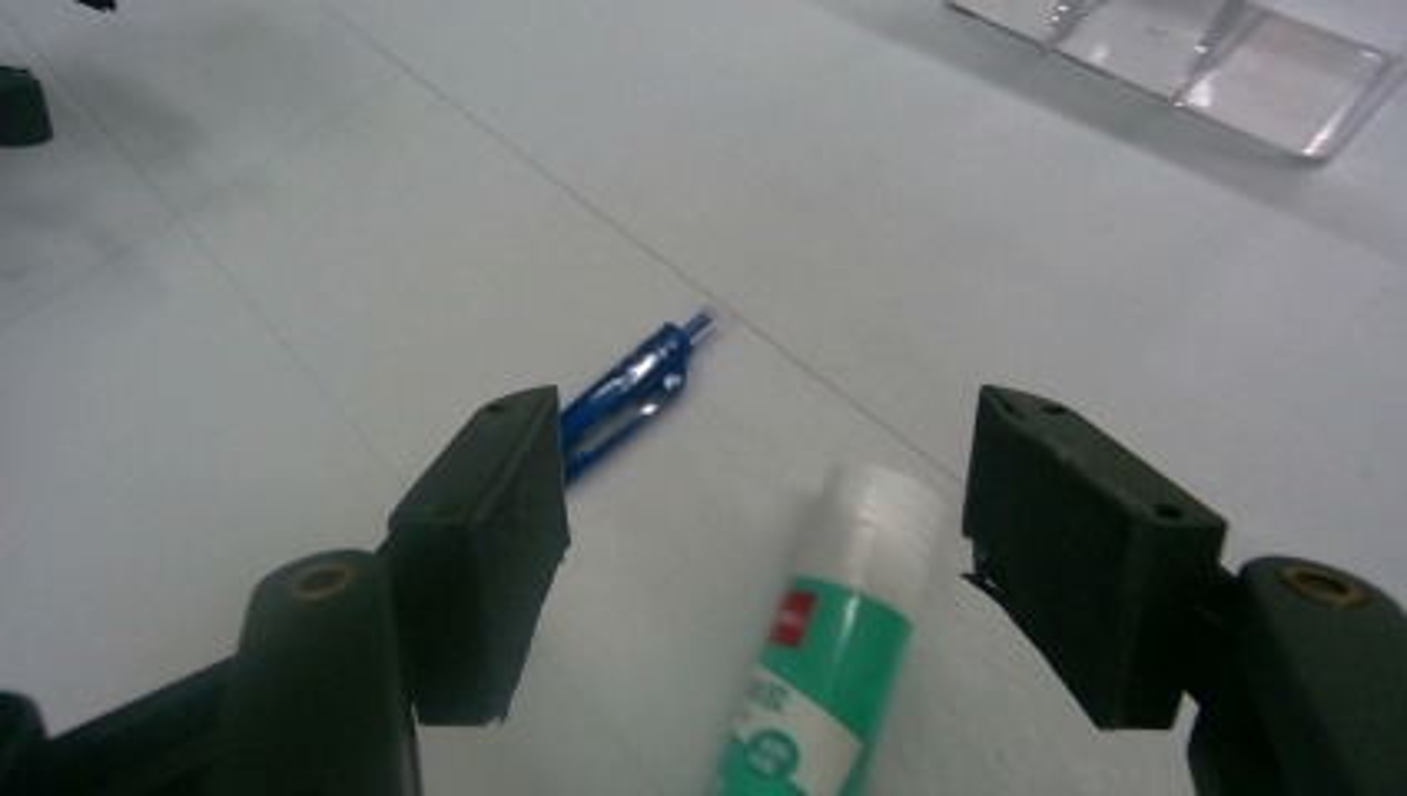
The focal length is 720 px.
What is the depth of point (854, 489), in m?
0.14
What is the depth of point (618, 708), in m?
0.15
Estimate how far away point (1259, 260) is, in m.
0.18
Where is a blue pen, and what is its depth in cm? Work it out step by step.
Pixel: (638, 389)
Opposite edges: (617, 368), (655, 414)
Apparent size = √((655 - 617)² + (414 - 368)²) = 60 px
Physical size ≈ 1.5 cm
Distance from the camera = focal length · physical size / apparent size = 720 · 1.5 / 60 = 18.0 cm
